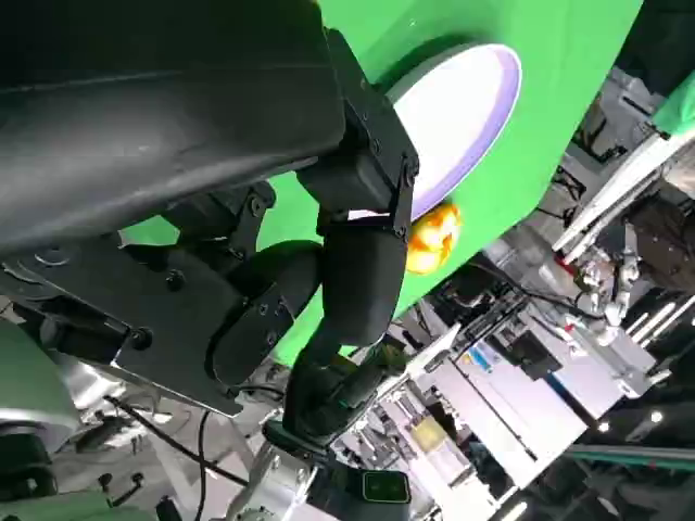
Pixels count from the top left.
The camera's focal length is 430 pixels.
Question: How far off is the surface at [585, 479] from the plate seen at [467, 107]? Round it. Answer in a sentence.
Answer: It's about 484 cm.

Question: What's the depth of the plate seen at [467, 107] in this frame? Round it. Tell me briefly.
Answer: Roughly 39 cm from the viewpoint.

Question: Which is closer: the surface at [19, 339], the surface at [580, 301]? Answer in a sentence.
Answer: Pretty sure it's the surface at [19, 339].

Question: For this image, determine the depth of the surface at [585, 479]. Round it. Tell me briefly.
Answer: Roughly 410 cm.

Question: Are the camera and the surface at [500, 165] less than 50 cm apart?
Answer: No

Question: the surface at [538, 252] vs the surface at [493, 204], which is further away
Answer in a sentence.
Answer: That's the surface at [538, 252].

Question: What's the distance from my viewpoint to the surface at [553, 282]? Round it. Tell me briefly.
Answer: Close to 254 cm.

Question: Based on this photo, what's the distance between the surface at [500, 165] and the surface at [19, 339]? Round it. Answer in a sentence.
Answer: It's about 56 cm.

